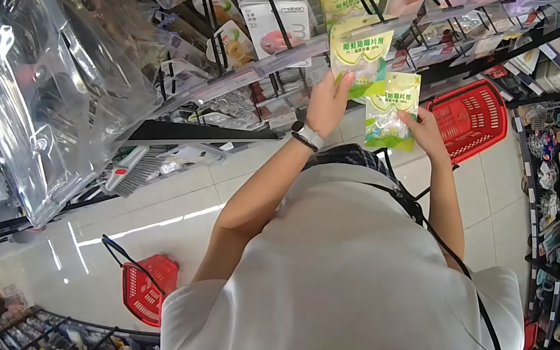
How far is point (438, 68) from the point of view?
1.133m

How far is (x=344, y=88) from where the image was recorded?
0.402 meters

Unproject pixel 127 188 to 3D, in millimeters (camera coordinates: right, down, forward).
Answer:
(-619, 74, 939)

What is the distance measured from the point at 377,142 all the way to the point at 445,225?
9.08 inches

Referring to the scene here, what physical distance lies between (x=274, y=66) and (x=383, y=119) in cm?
28.6

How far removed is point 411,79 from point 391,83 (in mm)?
42

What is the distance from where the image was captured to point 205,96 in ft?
1.163

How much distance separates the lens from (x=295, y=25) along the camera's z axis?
0.384m

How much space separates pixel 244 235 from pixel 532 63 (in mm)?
1483

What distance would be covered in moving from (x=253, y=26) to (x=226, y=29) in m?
0.047

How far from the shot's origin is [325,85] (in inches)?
15.30

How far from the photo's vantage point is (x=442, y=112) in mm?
1284

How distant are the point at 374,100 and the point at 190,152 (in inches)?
26.20

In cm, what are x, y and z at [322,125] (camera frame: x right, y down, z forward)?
(6.6, -7.9, 40.6)

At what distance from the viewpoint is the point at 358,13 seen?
395 millimetres

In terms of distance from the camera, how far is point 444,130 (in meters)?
1.327

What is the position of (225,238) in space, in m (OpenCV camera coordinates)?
(-0.081, 0.094, 0.376)

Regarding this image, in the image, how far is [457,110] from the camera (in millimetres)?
1310
